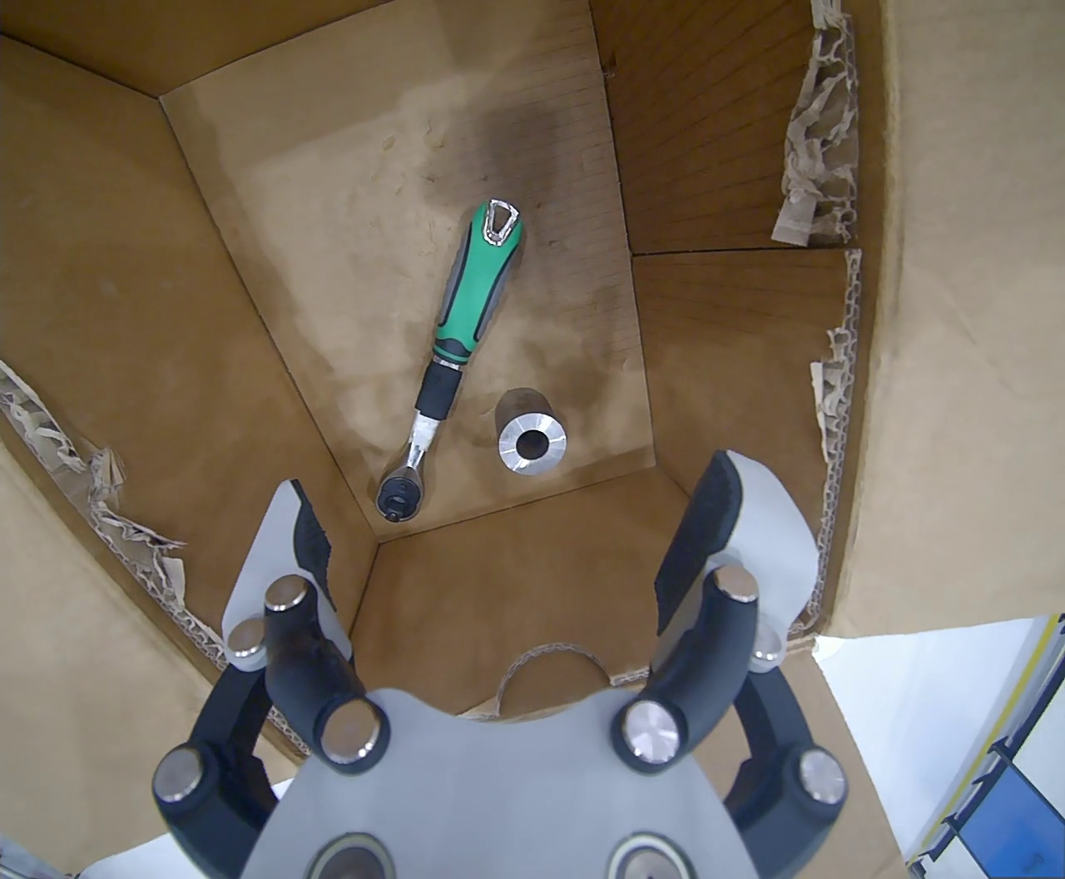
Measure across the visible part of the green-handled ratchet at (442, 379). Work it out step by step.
Physical span: about 20.0 cm
Edge pixels: (394, 522), (504, 201)
Span in the image = sqrt((504 - 394)^2 + (522 - 201)^2) = 339 px
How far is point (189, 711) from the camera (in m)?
0.138
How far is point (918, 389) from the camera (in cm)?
10.4
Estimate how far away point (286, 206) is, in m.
0.208
